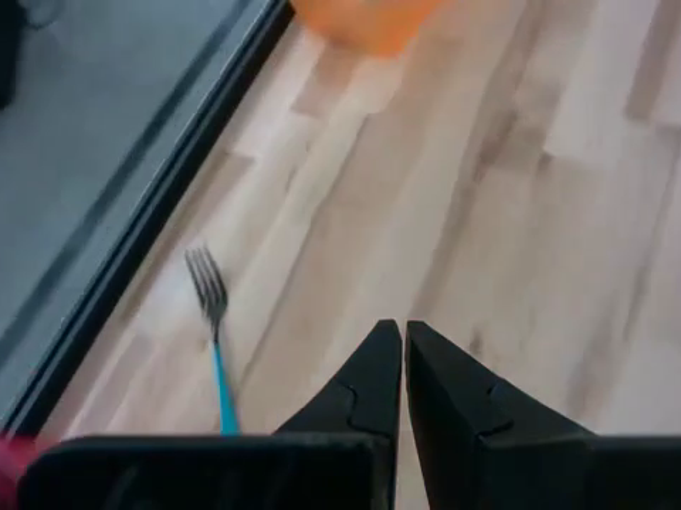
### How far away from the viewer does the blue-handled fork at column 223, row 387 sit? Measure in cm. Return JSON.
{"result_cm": 32.9}

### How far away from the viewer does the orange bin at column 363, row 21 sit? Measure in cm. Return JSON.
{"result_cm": 38.3}

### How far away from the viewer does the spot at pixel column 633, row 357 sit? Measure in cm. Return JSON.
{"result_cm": 26.6}

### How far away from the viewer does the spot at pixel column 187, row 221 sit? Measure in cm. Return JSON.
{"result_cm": 39.9}

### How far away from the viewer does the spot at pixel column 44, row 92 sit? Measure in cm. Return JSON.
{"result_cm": 198.3}

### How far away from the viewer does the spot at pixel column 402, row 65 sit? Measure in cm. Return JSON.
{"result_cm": 40.4}

